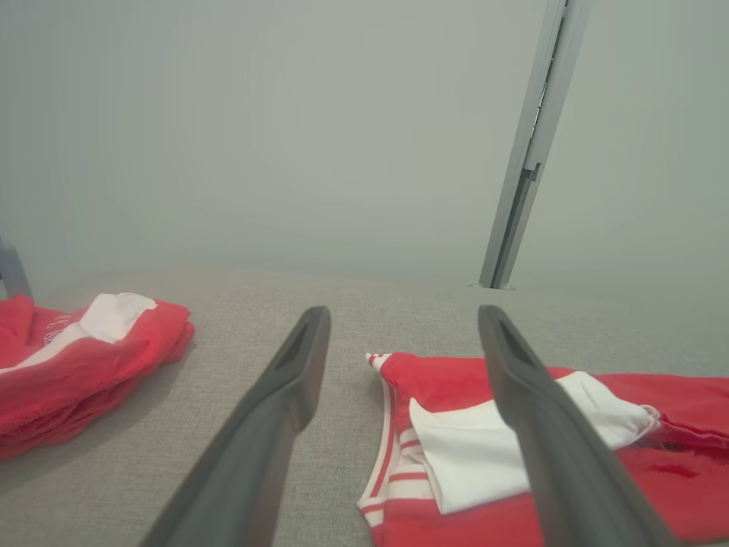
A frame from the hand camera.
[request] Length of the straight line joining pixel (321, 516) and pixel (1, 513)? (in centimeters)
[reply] About 16.1 cm
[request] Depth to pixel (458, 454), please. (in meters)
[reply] About 0.192 m
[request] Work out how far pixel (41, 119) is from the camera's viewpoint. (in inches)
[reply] About 26.7 in
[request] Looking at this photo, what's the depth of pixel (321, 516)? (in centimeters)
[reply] About 19.5 cm
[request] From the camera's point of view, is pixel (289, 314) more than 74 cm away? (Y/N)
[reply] N
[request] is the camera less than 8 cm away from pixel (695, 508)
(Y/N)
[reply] N
